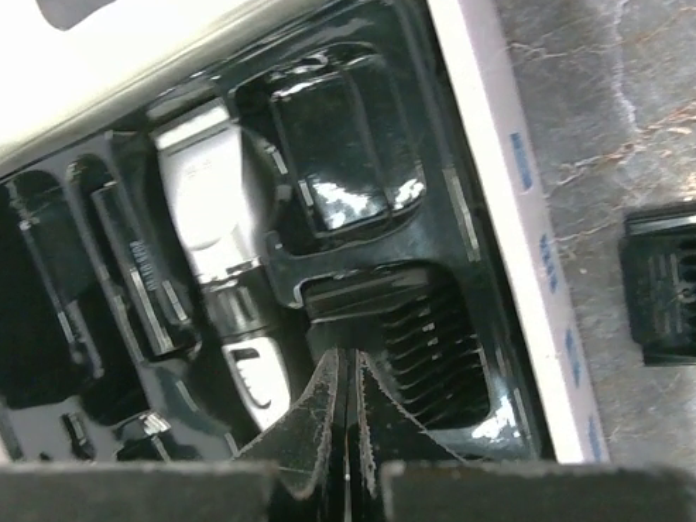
What's the range from the camera to the point at (x=17, y=409)? Maybe 259 mm.
What's farther from the viewpoint: the point at (x=188, y=41) or the black-and-silver clipper at (x=211, y=217)? The black-and-silver clipper at (x=211, y=217), by depth.
Distance from camera: which is greater, the point at (x=48, y=232) or the point at (x=356, y=377)? I think the point at (x=48, y=232).
distance from camera to the point at (x=204, y=177)? Estimated at 190 mm.
Of the point at (x=338, y=457) and the point at (x=352, y=186), which has the smaller depth? The point at (x=338, y=457) is the nearer one.
